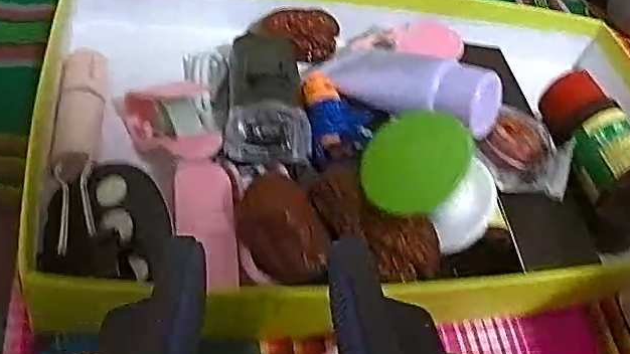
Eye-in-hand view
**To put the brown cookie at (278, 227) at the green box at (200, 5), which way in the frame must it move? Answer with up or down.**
up

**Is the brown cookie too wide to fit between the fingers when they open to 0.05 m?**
no

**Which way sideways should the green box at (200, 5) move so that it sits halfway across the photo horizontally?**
right

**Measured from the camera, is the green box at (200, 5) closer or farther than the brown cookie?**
farther

